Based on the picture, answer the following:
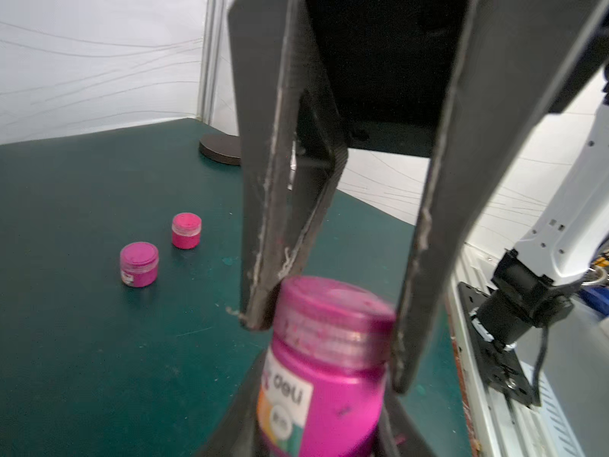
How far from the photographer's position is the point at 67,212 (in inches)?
13.23

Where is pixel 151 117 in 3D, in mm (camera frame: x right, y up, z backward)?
(-355, 242, -610)

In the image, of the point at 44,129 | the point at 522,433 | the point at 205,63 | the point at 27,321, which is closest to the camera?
the point at 27,321

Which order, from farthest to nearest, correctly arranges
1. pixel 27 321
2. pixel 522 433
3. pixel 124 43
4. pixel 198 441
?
pixel 124 43
pixel 522 433
pixel 27 321
pixel 198 441

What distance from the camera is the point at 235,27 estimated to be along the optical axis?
65 millimetres

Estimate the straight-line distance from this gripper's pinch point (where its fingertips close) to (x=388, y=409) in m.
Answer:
0.031

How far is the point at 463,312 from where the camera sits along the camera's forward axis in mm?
424

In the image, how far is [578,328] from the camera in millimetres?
510

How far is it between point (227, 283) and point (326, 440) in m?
0.286

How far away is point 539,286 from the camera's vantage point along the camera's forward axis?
12.77 inches

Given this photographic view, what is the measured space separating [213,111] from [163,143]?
0.811ft

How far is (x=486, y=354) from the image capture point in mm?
360

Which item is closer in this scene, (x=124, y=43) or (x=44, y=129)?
(x=44, y=129)

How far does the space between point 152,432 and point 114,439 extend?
23 millimetres

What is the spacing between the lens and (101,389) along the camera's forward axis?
213mm

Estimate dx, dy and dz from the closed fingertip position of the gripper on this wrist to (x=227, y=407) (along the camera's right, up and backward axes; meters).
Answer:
(-0.071, -0.096, -0.132)

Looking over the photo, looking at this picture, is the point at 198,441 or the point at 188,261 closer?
the point at 198,441

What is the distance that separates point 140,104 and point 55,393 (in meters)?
0.548

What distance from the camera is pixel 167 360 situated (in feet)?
0.795

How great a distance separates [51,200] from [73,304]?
0.550 ft

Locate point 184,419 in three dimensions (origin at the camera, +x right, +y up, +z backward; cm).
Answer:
(-9.5, -14.2, -21.4)

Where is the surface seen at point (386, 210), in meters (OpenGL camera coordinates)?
(0.225, 0.046, -0.685)

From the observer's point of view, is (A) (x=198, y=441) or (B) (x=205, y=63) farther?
(B) (x=205, y=63)

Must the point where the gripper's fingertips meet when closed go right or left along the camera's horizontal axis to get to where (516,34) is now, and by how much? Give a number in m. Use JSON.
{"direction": "right", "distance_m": 0.033}

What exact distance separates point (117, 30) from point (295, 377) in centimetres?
64.2

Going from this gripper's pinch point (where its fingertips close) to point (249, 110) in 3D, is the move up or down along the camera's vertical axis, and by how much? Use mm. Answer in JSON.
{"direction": "up", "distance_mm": 77}

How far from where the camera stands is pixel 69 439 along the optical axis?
0.188 metres
